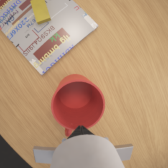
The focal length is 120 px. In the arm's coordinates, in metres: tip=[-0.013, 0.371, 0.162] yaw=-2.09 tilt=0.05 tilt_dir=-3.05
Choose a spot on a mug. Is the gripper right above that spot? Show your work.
Mug: pixel (77, 103)
Where the gripper would land: (75, 99)
Gap right in the picture: about 0.003 m
Gap up in the picture: about -0.010 m
Picture right, in the arm's axes = (cos(yaw), sin(yaw)) = (cos(-2.09), sin(-2.09)) = (-0.496, -0.868)
Picture up, in the arm's axes = (-sin(yaw), cos(yaw)) = (0.868, -0.496)
Move = gap right * picture right + gap up * picture up = 0.003 * (-0.496, -0.868) + (-0.010) * (0.868, -0.496) = (-0.010, 0.002) m
Goal = tip + move = (-0.013, 0.371) + (-0.010, 0.002) = (-0.023, 0.373) m
Length of the move = sqrt((-0.010)^2 + 0.002^2) = 0.010 m
Lined up (within 0.02 m)? 0.010 < 0.02, so yes
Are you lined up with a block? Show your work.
Block: pixel (40, 10)
Where the gripper would land: (75, 99)
Gap right in the picture: about -0.075 m
Gap up in the picture: about 0.204 m
Picture right, in the arm's axes = (cos(yaw), sin(yaw)) = (cos(-2.09), sin(-2.09)) = (-0.496, -0.868)
Picture up, in the arm's axes = (-sin(yaw), cos(yaw)) = (0.868, -0.496)
Move = gap right * picture right + gap up * picture up = -0.075 * (-0.496, -0.868) + 0.204 * (0.868, -0.496) = (0.214, -0.036) m
Goal = tip + move = (-0.013, 0.371) + (0.214, -0.036) = (0.201, 0.335) m
Length of the move = sqrt(0.214^2 + (-0.036)^2) = 0.217 m
Lined up (within 0.02 m)? 0.217 >= 0.02, so no
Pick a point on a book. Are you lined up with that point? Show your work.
Book: pixel (45, 34)
Where the gripper would land: (75, 99)
Gap right in the picture: about -0.066 m
Gap up in the picture: about 0.150 m
Picture right, in the arm's axes = (cos(yaw), sin(yaw)) = (cos(-2.09), sin(-2.09)) = (-0.496, -0.868)
Picture up, in the arm's axes = (-sin(yaw), cos(yaw)) = (0.868, -0.496)
Move = gap right * picture right + gap up * picture up = -0.066 * (-0.496, -0.868) + 0.150 * (0.868, -0.496) = (0.163, -0.017) m
Goal = tip + move = (-0.013, 0.371) + (0.163, -0.017) = (0.150, 0.354) m
Length of the move = sqrt(0.163^2 + (-0.017)^2) = 0.164 m
Lined up (within 0.02 m)? 0.164 >= 0.02, so no
